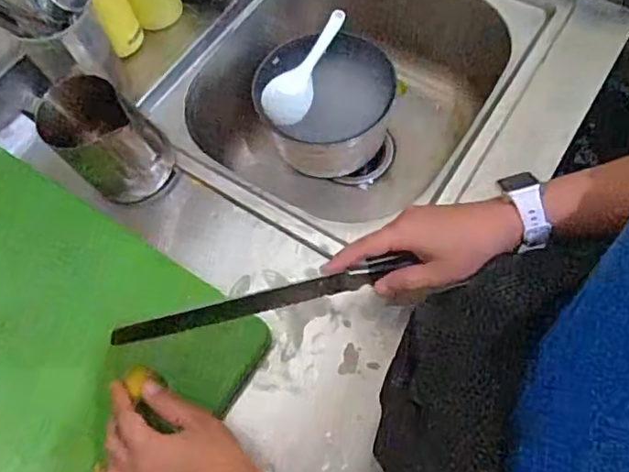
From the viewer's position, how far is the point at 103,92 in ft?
1.644

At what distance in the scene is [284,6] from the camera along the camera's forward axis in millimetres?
742

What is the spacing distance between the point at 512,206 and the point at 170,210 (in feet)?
1.069

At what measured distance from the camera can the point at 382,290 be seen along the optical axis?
1.536ft

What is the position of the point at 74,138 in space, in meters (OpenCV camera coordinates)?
(-0.206, -0.084, 0.499)

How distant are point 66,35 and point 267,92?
0.246 m

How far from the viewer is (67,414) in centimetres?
49.5

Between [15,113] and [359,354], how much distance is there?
0.444m

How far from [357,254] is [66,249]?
0.271m

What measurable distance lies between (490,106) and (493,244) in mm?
222

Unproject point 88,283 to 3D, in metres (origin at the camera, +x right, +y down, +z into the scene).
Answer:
(-0.200, 0.042, 0.525)

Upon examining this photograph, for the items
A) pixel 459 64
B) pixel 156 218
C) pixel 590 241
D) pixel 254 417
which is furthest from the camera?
pixel 459 64

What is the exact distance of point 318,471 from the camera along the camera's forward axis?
47.3 centimetres

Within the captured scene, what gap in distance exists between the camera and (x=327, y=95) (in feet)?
2.336

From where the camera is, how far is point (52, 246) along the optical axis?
0.542 metres

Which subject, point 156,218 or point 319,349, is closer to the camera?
point 319,349

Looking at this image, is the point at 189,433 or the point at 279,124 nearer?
the point at 189,433

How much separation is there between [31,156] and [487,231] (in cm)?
47.6

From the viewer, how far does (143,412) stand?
45.5cm

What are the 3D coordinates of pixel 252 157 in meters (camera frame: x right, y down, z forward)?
(-0.084, -0.107, 0.787)

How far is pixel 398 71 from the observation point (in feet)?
2.628

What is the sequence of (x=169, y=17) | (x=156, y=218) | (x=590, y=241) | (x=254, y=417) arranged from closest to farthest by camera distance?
(x=590, y=241) → (x=254, y=417) → (x=156, y=218) → (x=169, y=17)

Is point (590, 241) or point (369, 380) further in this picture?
point (369, 380)
